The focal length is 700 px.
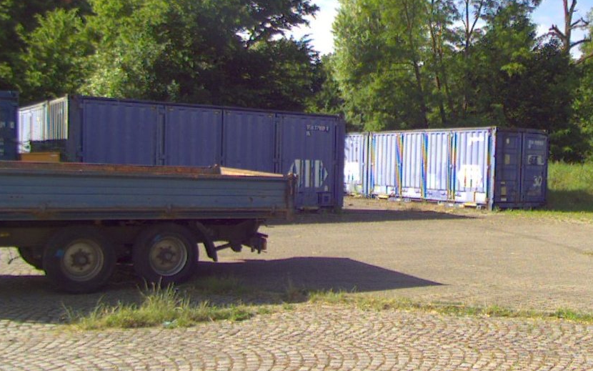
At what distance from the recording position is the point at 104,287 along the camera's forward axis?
27.7 ft

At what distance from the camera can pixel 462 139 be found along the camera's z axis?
2312cm

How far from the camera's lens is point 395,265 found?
32.8 ft

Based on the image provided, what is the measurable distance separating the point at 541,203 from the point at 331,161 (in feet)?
24.2

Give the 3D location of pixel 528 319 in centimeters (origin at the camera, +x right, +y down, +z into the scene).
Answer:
(230, 127, 674)

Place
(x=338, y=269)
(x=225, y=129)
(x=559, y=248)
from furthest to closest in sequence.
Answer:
(x=225, y=129), (x=559, y=248), (x=338, y=269)

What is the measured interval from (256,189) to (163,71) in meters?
22.7

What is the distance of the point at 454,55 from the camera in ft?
122

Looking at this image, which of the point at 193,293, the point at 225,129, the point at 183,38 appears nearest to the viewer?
the point at 193,293

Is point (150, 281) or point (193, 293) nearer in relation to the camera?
point (193, 293)

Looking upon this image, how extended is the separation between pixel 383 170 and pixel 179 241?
1885cm

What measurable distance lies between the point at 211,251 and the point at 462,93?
3018 centimetres

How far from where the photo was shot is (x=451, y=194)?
23670mm

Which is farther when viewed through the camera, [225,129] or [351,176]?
[351,176]

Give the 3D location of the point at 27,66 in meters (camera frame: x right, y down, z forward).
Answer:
(-13.14, -5.66, 36.66)

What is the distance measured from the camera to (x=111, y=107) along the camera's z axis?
646 inches

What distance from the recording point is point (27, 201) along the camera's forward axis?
779cm

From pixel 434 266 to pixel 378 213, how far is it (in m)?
7.50

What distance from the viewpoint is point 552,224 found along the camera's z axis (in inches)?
620

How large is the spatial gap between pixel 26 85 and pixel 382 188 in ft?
62.0

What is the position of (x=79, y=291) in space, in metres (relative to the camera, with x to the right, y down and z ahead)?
(-2.37, 1.13, 8.11)

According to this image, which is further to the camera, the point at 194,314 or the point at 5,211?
the point at 5,211

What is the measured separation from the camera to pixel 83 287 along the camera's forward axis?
8.28 meters
